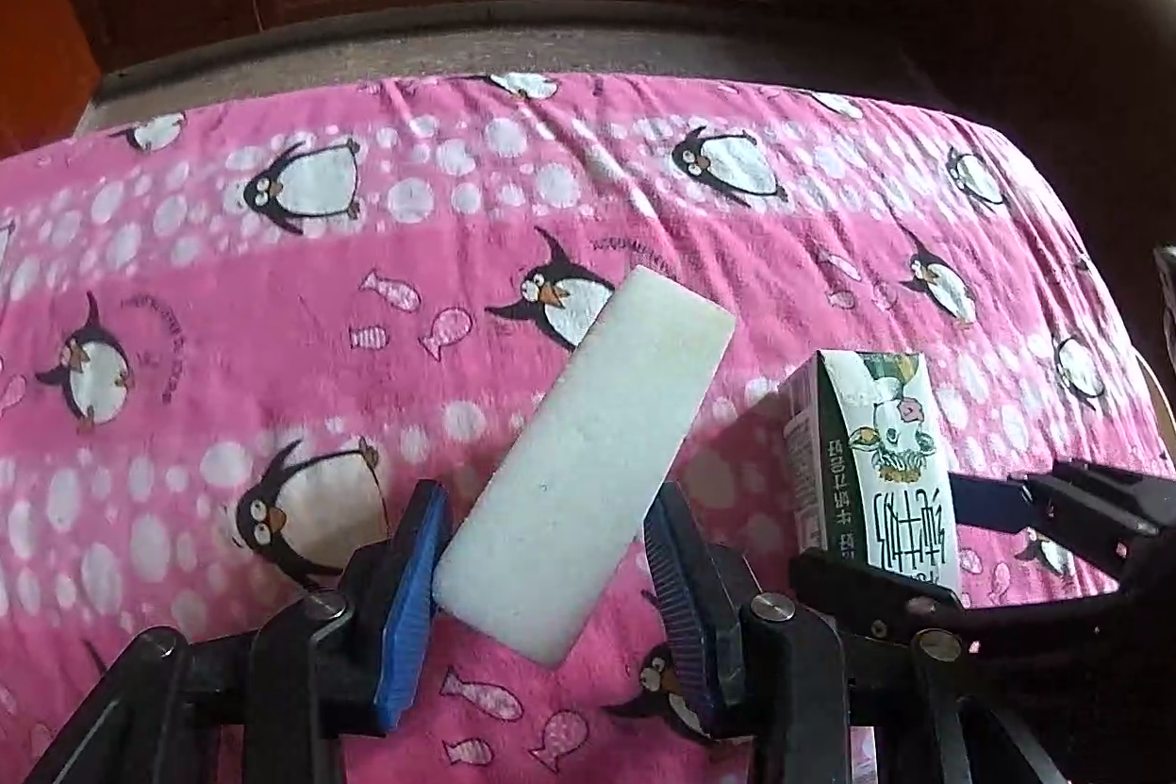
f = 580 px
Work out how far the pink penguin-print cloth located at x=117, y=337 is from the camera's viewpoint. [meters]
About 0.183 m

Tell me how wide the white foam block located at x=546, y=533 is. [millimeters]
About 28 mm

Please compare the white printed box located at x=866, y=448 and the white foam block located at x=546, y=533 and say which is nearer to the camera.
The white foam block

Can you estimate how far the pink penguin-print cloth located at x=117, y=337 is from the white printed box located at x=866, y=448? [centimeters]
About 27.2 cm

